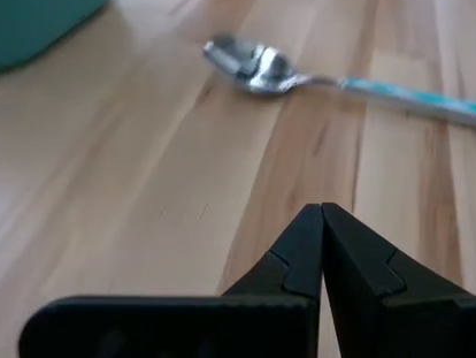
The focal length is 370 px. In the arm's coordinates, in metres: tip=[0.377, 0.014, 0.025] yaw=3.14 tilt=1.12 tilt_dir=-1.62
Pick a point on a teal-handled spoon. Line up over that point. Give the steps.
Teal-handled spoon: pixel (381, 91)
Spot straight below the gripper: (309, 278)
Gap right in the picture ≈ 0.042 m
Gap up in the picture ≈ 0.101 m
Picture right, in the arm's axes = (cos(yaw), sin(yaw)) = (cos(3.14), sin(3.14)) = (-1.000, 0.002)
Picture up, in the arm's axes = (-sin(yaw), cos(yaw)) = (-0.002, -1.000)
Move = gap right · picture right + gap up · picture up = 0.042 · (-1.000, 0.002) + 0.101 · (-0.002, -1.000) = (-0.042, -0.101) m
Goal = tip + move = (0.377, 0.014) + (-0.042, -0.101) = (0.335, -0.087) m
Length of the move = √((-0.042)² + (-0.101)²) = 0.109 m
Lined up already (within 0.02 m)? 0.109 ≥ 0.02, so no
